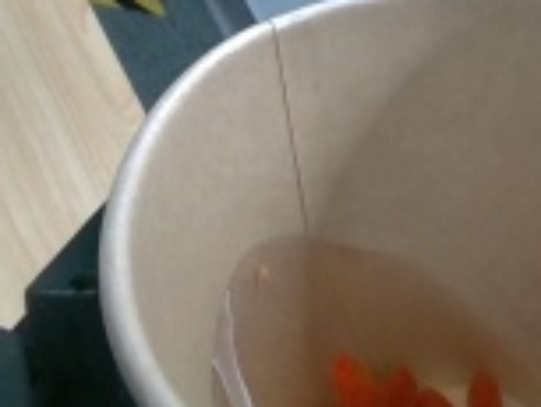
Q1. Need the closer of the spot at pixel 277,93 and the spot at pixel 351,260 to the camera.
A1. The spot at pixel 277,93

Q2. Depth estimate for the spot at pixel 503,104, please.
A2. About 105 millimeters

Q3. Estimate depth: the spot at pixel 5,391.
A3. About 67 millimeters

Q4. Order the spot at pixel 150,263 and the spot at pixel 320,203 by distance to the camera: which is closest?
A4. The spot at pixel 150,263

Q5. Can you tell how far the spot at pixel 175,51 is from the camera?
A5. About 1712 millimeters

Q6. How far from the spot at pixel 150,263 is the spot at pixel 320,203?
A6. About 39 millimeters

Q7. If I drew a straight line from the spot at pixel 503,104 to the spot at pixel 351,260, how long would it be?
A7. About 34 millimeters

